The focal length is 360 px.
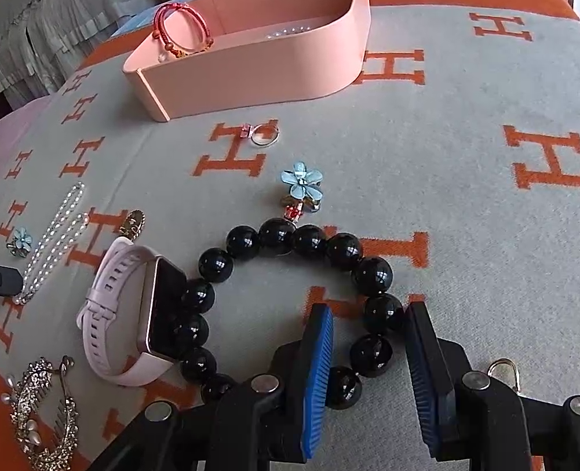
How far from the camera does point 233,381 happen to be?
128 millimetres

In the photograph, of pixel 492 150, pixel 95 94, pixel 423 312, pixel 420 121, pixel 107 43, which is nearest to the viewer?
pixel 423 312

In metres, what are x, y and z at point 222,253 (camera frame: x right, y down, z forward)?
(-0.030, 0.008, 0.156)

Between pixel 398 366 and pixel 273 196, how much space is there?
10.1cm

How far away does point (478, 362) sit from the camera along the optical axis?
0.109m

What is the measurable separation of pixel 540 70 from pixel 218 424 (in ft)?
0.843

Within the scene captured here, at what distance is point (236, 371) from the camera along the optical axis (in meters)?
0.136

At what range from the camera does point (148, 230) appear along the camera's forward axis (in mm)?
195

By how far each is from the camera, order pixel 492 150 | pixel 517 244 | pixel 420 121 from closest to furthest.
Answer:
1. pixel 517 244
2. pixel 492 150
3. pixel 420 121

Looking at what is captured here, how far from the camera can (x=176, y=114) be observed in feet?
0.806

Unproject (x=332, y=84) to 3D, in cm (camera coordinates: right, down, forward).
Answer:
(2.3, -9.3, 20.4)

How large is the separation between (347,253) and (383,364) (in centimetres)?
4.5

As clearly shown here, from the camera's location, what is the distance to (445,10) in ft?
0.787

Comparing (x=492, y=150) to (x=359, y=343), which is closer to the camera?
(x=359, y=343)

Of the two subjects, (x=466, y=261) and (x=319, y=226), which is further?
(x=319, y=226)

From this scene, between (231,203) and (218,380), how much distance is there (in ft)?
0.301

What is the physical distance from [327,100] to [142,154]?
136mm

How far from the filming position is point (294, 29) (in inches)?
10.47

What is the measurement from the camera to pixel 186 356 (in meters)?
0.135

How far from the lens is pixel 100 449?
13.4 centimetres

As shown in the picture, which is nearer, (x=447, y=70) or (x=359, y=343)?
(x=359, y=343)

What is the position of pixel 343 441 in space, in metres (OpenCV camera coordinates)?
(0.016, 0.073, 0.110)

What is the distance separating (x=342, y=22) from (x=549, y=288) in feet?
0.566
